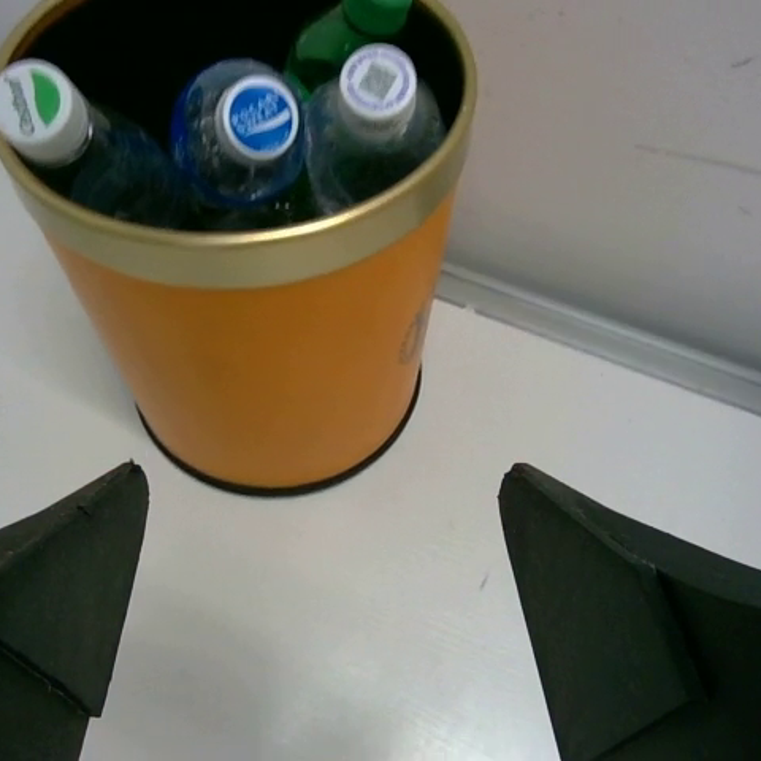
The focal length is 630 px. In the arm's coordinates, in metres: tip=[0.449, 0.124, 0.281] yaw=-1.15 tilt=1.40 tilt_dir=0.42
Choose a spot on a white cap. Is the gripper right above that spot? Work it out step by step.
White cap: pixel (374, 83)
Going straight down, the gripper lands at: (331, 657)
Gap right in the picture ≈ 0.020 m
Gap up in the picture ≈ 0.159 m
Picture right, in the arm's axes = (cos(yaw), sin(yaw)) = (cos(-1.15), sin(-1.15)) = (0.408, -0.913)
Picture up, in the arm's axes = (-sin(yaw), cos(yaw)) = (0.913, 0.408)
Move = gap right * picture right + gap up * picture up = 0.020 * (0.408, -0.913) + 0.159 * (0.913, 0.408) = (0.153, 0.047) m
Target = tip + move = (0.449, 0.124) + (0.153, 0.047) = (0.602, 0.171) m
Length of the move = sqrt(0.153^2 + 0.047^2) = 0.160 m
Lined up (within 0.02 m)? 0.160 >= 0.02, so no
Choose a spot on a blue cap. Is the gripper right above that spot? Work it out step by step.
Blue cap: pixel (257, 119)
Going straight down, the gripper lands at: (331, 657)
Gap right in the picture ≈ -0.025 m
Gap up in the picture ≈ 0.150 m
Picture right, in the arm's axes = (cos(yaw), sin(yaw)) = (cos(-1.15), sin(-1.15)) = (0.408, -0.913)
Picture up, in the arm's axes = (-sin(yaw), cos(yaw)) = (0.913, 0.408)
Move = gap right * picture right + gap up * picture up = -0.025 * (0.408, -0.913) + 0.150 * (0.913, 0.408) = (0.127, 0.084) m
Target = tip + move = (0.449, 0.124) + (0.127, 0.084) = (0.576, 0.208) m
Length of the move = sqrt(0.127^2 + 0.084^2) = 0.152 m
Lined up (within 0.02 m)? 0.152 >= 0.02, so no
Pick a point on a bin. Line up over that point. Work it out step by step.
Bin: pixel (278, 351)
Going straight down, the gripper lands at: (331, 657)
Gap right in the picture ≈ -0.023 m
Gap up in the picture ≈ 0.109 m
Picture right, in the arm's axes = (cos(yaw), sin(yaw)) = (cos(-1.15), sin(-1.15)) = (0.408, -0.913)
Picture up, in the arm's axes = (-sin(yaw), cos(yaw)) = (0.913, 0.408)
Move = gap right * picture right + gap up * picture up = -0.023 * (0.408, -0.913) + 0.109 * (0.913, 0.408) = (0.090, 0.065) m
Target = tip + move = (0.449, 0.124) + (0.090, 0.065) = (0.539, 0.189) m
Length of the move = sqrt(0.090^2 + 0.065^2) = 0.111 m
Lined up before moving (within 0.02 m)? 0.111 >= 0.02, so no
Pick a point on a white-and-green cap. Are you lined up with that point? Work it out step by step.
White-and-green cap: pixel (40, 103)
Going straight down, the gripper lands at: (331, 657)
Gap right in the picture ≈ -0.104 m
Gap up in the picture ≈ 0.150 m
Picture right, in the arm's axes = (cos(yaw), sin(yaw)) = (cos(-1.15), sin(-1.15)) = (0.408, -0.913)
Picture up, in the arm's axes = (-sin(yaw), cos(yaw)) = (0.913, 0.408)
Move = gap right * picture right + gap up * picture up = -0.104 * (0.408, -0.913) + 0.150 * (0.913, 0.408) = (0.095, 0.156) m
Target = tip + move = (0.449, 0.124) + (0.095, 0.156) = (0.544, 0.280) m
Length of the move = sqrt(0.095^2 + 0.156^2) = 0.183 m
Lined up (within 0.02 m)? 0.183 >= 0.02, so no
